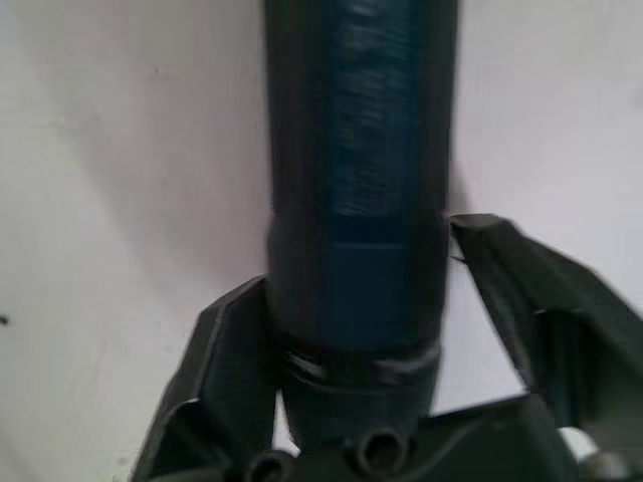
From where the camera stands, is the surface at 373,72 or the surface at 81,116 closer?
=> The surface at 373,72.
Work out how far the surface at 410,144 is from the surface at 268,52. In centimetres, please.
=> 3.1 centimetres.
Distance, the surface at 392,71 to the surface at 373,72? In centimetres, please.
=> 0.3 centimetres.
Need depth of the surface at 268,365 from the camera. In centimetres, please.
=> 8.4 centimetres.
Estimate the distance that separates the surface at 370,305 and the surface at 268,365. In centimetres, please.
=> 2.6 centimetres.
